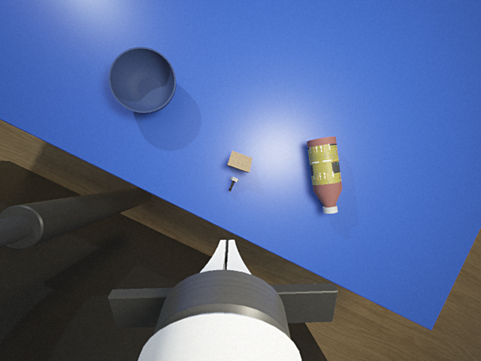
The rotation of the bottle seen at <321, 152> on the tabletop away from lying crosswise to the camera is 82 deg.
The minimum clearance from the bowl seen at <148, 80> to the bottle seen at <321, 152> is 29 cm.
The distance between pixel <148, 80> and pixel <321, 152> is 40 cm.
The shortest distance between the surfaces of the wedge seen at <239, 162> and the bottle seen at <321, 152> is 12 cm.
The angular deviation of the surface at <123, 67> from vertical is 24 deg.
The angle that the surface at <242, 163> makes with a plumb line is 44 deg.
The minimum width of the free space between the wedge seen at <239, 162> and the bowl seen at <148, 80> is 16 cm.
